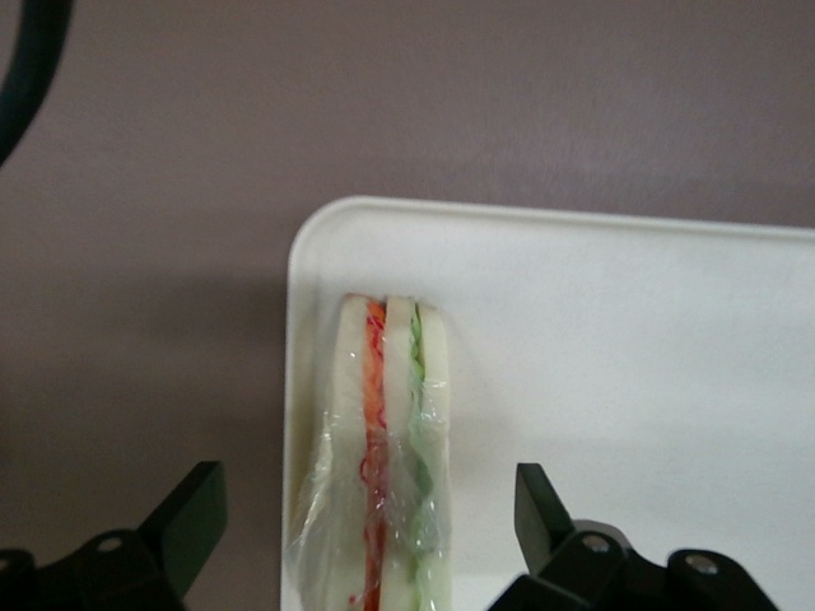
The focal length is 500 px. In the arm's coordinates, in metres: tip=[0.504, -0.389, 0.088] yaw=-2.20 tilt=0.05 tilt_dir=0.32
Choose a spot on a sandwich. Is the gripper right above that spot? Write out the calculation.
Sandwich: pixel (389, 447)
Spot straight below the gripper: (383, 432)
Offset right in the image ≈ 0.003 m
Offset up in the image ≈ -0.005 m
Image right, in the arm's axes = (cos(yaw), sin(yaw)) = (cos(-2.20), sin(-2.20)) = (-0.589, -0.808)
Image up, in the arm's axes = (-sin(yaw), cos(yaw)) = (0.808, -0.589)
Move = offset right · image right + offset up · image up = 0.003 · (-0.589, -0.808) + (-0.005) · (0.808, -0.589) = (-0.006, 0.001) m
Target = tip + move = (0.504, -0.389) + (-0.006, 0.001) = (0.498, -0.388) m
Length of the move = √((-0.006)² + 0.001²) = 0.006 m
Lined up (within 0.02 m)? 0.006 < 0.02, so yes
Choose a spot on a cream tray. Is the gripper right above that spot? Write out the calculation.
Cream tray: pixel (611, 369)
Spot straight below the gripper: (383, 432)
Offset right in the image ≈ 0.108 m
Offset up in the image ≈ 0.012 m
Image right, in the arm's axes = (cos(yaw), sin(yaw)) = (cos(-2.20), sin(-2.20)) = (-0.589, -0.808)
Image up, in the arm's axes = (-sin(yaw), cos(yaw)) = (0.808, -0.589)
Move = offset right · image right + offset up · image up = 0.108 · (-0.589, -0.808) + 0.012 · (0.808, -0.589) = (-0.054, -0.094) m
Target = tip + move = (0.504, -0.389) + (-0.054, -0.094) = (0.450, -0.483) m
Length of the move = √((-0.054)² + (-0.094)²) = 0.108 m
Lined up (within 0.02 m)? 0.108 ≥ 0.02, so no
